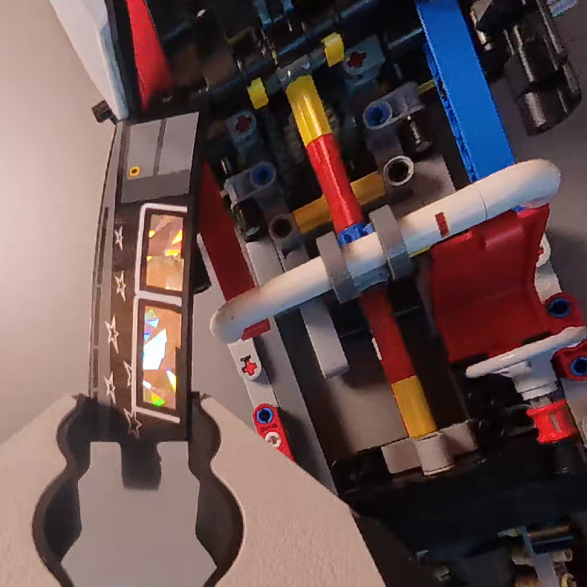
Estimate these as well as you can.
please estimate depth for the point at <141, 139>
In camera coordinates, the point at <141, 139> has a depth of 15.5 cm.
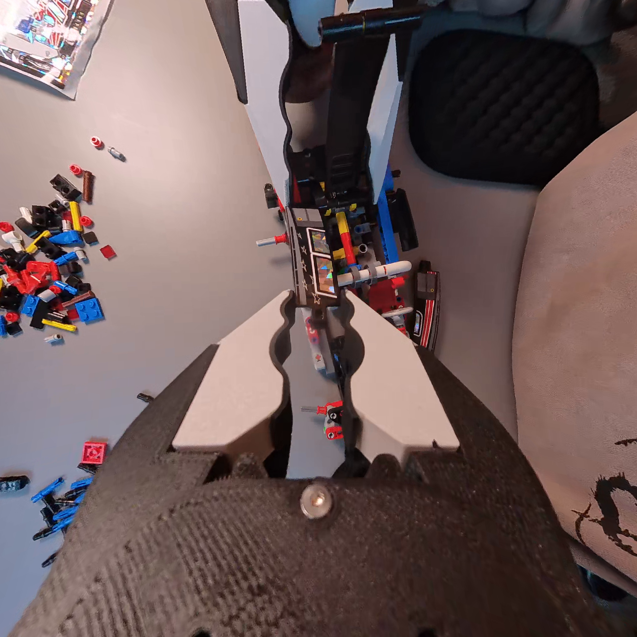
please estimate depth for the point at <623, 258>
In camera coordinates, the point at <623, 258> has a depth of 18.7 cm.
